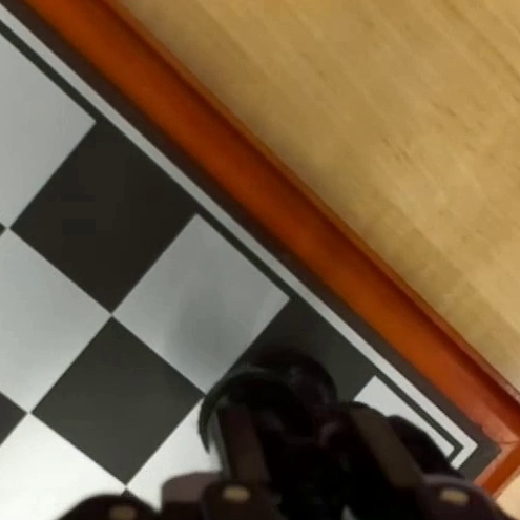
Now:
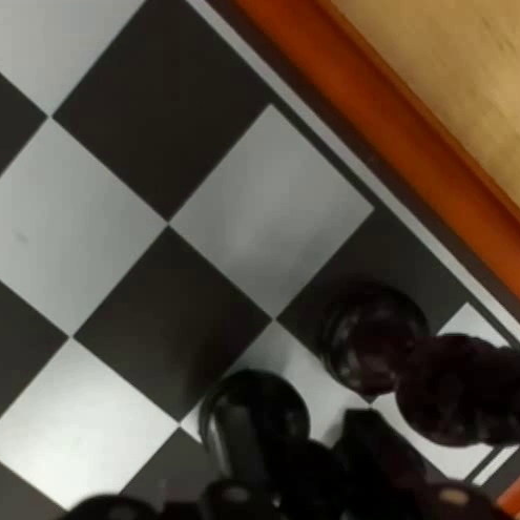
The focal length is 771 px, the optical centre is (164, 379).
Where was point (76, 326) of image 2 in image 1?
[33, 403]
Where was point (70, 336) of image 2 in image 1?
[28, 412]
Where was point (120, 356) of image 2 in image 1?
[72, 429]
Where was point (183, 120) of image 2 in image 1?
[122, 229]
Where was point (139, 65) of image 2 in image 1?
[83, 185]
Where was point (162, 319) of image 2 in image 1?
[108, 396]
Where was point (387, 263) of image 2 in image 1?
[303, 344]
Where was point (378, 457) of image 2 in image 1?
on the gripper
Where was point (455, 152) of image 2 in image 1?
[359, 249]
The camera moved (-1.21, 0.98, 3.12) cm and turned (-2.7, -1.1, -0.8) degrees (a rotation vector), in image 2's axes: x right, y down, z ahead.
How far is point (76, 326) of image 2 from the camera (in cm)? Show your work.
Same point in image 1: (33, 403)
Lens distortion: small
With the camera's turn undone = (33, 403) rotated by (2.7, 1.1, 0.8) degrees = (48, 365)
Shift in y = 365 - 326 = 39 px
Pixels from centre = 365 - 379 = -14 px
Depth = (focal length * move down - pixels from centre * move ahead) / shift = (771 * 0.98 - (-14) * 3.12) / 39 = (755.58 - (-43.68)) / 39 = 799.26 / 39 = 20.5 cm
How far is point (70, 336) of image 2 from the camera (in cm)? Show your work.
Same point in image 1: (28, 412)
Lens distortion: small
With the camera's turn undone = (28, 412) rotated by (2.7, 1.1, 0.8) degrees = (43, 374)
Shift in y = 374 - 336 = 38 px
Pixels from centre = 374 - 379 = -5 px
Depth = (focal length * move down - pixels from centre * move ahead) / shift = (771 * 0.98 - (-5) * 3.12) / 38 = (755.58 - (-15.6)) / 38 = 771.18 / 38 = 20.3 cm
